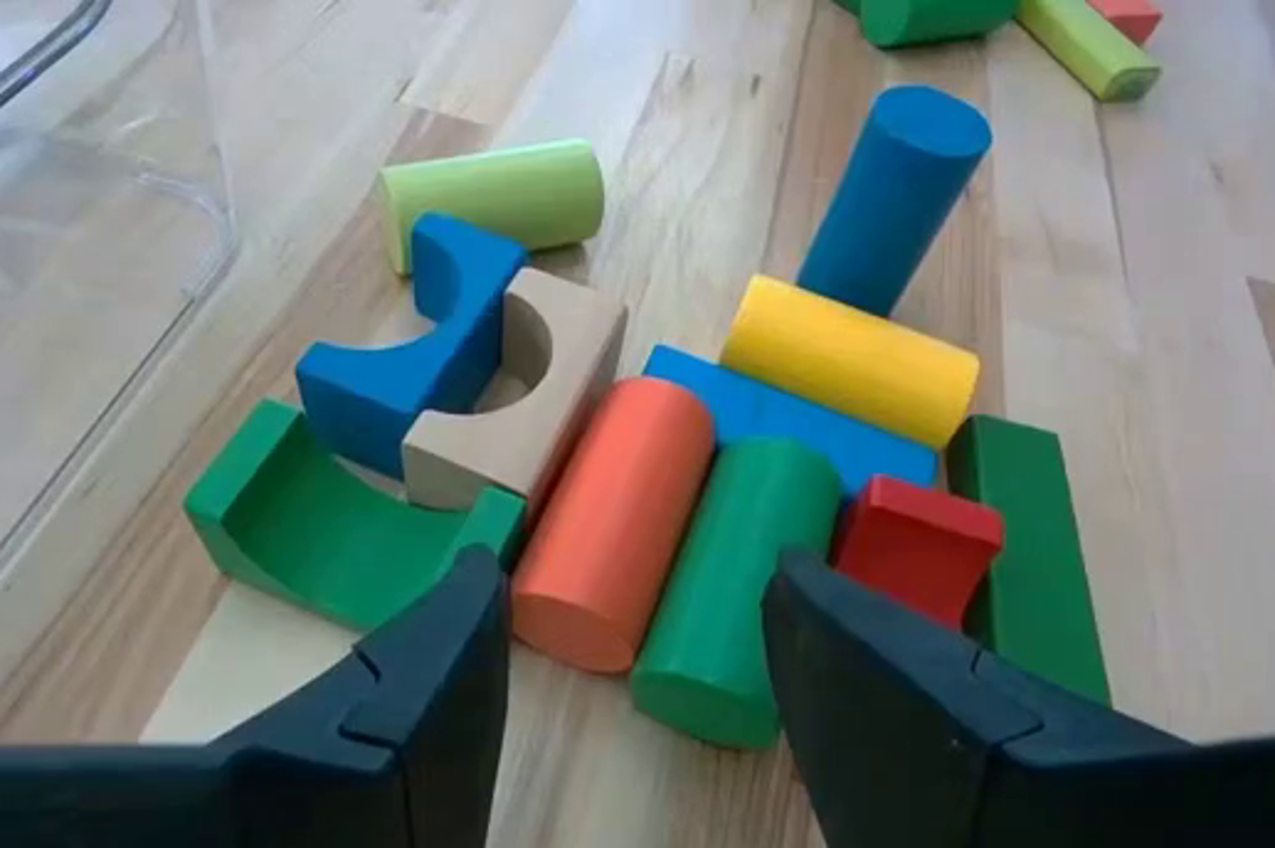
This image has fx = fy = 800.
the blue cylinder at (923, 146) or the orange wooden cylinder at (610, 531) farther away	the blue cylinder
